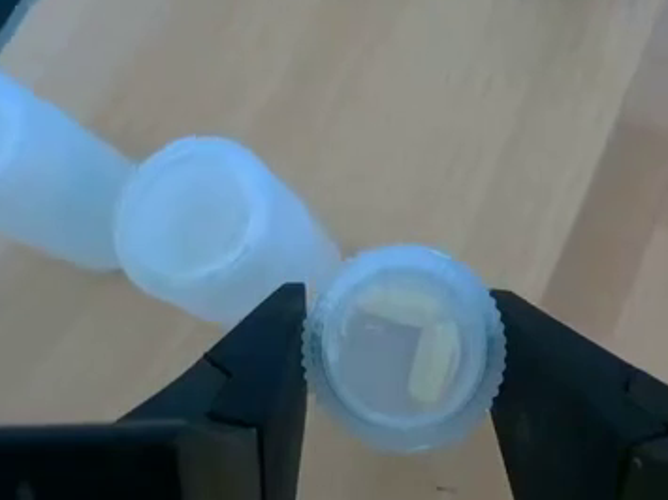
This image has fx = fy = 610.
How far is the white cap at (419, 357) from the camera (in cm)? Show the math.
True size ≈ 3.1 cm
Endpoints: (332, 281), (485, 415)
Apparent size = sqrt((485 - 332)^2 + (415 - 281)^2) = 203 px
Depth = focal length * true size / apparent size = 610 * 3.1 / 203 = 9.3 cm
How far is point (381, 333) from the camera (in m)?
0.09
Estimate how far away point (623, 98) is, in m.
0.16
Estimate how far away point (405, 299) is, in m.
0.10
